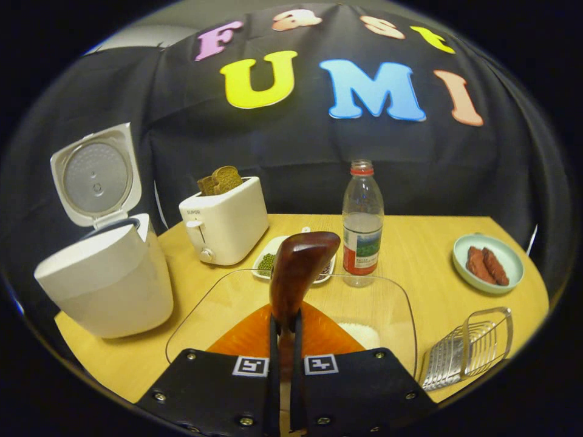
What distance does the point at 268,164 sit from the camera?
2.374 feet

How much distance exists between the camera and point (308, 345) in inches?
3.18

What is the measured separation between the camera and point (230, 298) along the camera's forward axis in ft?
1.013

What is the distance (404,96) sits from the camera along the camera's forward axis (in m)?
0.484

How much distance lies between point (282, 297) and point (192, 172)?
88.5 centimetres

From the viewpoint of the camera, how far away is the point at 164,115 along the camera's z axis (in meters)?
0.708

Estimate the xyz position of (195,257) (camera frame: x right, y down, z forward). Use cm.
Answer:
(-25.0, 11.4, 45.7)

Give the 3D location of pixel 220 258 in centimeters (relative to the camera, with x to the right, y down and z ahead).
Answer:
(-15.1, 9.6, 39.0)

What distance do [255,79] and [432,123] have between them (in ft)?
2.297

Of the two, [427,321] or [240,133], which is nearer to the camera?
[427,321]

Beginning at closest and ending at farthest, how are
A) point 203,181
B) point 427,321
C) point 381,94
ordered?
1. point 427,321
2. point 203,181
3. point 381,94

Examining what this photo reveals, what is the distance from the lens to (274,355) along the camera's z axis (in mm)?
72

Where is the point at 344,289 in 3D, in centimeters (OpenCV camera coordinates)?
(9.1, 13.7, 30.8)

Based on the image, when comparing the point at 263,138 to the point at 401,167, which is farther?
the point at 263,138

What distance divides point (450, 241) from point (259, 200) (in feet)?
1.693

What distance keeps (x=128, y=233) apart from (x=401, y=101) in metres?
0.846

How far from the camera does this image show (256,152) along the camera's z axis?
2.347 feet

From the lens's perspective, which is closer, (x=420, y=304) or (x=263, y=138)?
(x=420, y=304)

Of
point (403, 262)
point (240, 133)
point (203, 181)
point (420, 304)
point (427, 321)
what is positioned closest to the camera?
point (427, 321)

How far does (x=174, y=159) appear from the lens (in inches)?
30.92

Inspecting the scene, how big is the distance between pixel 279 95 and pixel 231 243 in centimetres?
63.0

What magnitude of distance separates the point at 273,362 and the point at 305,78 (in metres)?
0.836

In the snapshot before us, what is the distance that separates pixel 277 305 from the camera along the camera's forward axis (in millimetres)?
97
